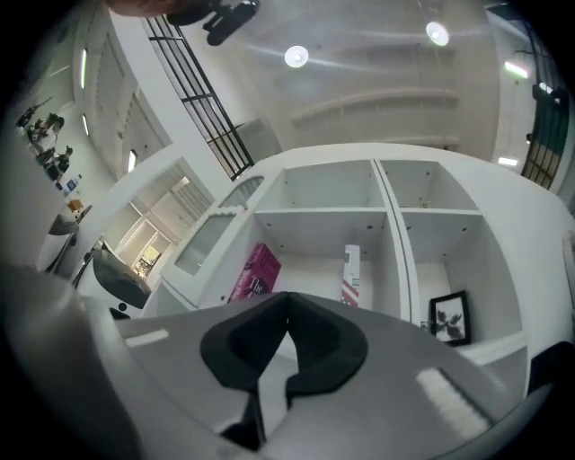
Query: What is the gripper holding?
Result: Nothing that can be seen
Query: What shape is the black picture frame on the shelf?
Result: The black picture frame is rectangular.
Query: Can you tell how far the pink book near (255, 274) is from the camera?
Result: ~0.40 m
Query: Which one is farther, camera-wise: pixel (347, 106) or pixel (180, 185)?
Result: pixel (347, 106)
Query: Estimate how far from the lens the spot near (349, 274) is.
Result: ~0.28 m
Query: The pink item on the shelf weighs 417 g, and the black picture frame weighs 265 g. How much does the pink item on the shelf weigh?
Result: The pink item on the shelf weighs 417 g.
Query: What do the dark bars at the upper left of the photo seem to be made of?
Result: Probably metal
